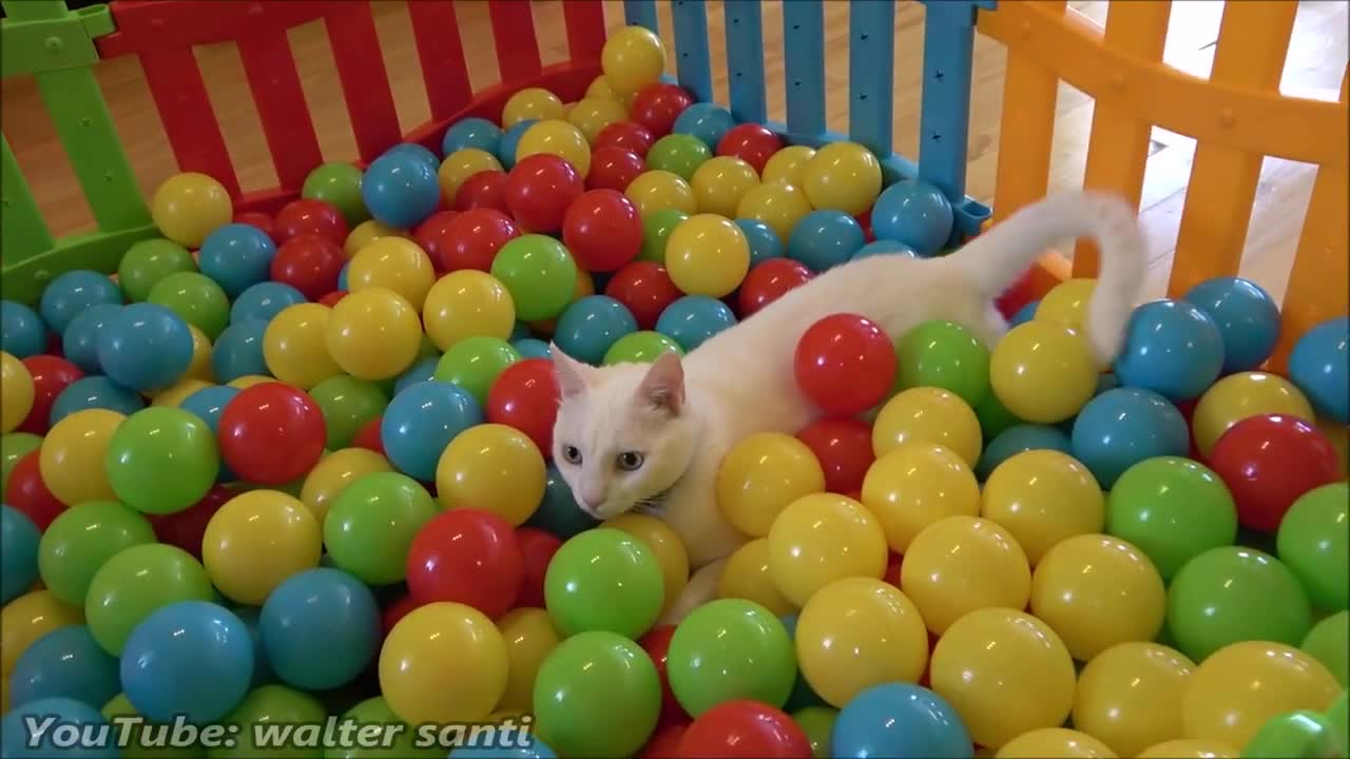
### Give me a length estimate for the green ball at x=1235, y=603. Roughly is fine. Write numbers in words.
Seventy-two millimetres.

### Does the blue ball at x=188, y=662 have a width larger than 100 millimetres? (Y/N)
N.

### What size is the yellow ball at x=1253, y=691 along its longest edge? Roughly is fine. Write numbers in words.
Seventy-three millimetres.

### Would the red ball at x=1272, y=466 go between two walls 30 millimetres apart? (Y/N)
N.

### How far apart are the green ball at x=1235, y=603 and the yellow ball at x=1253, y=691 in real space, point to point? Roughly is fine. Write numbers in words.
Seventy millimetres.

